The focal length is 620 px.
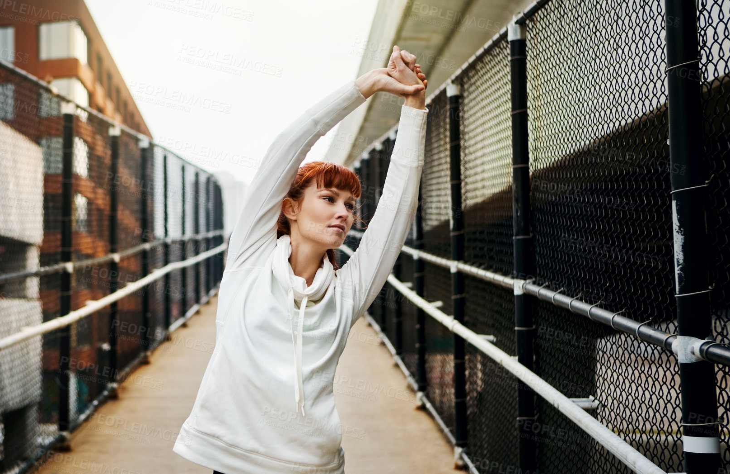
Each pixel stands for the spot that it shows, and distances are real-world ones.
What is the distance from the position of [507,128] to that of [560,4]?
1.02 meters

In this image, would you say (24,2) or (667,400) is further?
(24,2)

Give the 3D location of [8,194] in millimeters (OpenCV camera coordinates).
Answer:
(-2171, -257, 3789)

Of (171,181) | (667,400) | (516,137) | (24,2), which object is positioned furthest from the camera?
(24,2)

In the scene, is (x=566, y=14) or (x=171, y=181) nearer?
(x=566, y=14)

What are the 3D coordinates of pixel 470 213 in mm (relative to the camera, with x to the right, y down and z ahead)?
(856, -189, 5041)

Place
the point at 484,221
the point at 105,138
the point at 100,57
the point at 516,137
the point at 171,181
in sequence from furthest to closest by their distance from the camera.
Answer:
the point at 100,57 → the point at 171,181 → the point at 105,138 → the point at 484,221 → the point at 516,137

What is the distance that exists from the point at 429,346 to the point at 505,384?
224 cm

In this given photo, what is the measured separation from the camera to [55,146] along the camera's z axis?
4.77 m

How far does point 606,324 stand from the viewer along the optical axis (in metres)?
1.93

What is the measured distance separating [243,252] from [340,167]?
0.39 meters

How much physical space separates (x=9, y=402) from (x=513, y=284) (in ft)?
10.3

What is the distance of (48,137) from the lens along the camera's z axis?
4501mm

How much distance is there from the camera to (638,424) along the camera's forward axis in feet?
6.35

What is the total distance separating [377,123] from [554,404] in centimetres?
1010

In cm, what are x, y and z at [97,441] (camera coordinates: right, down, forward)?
(-198, 151, 457)

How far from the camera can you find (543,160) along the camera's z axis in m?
2.98

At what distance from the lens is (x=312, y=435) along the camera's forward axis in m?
1.59

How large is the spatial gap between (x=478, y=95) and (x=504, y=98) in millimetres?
551

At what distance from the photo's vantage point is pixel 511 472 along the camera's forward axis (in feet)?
10.6

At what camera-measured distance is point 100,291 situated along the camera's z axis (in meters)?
5.58

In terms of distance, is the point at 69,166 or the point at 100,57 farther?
the point at 100,57

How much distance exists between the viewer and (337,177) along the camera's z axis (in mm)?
1871
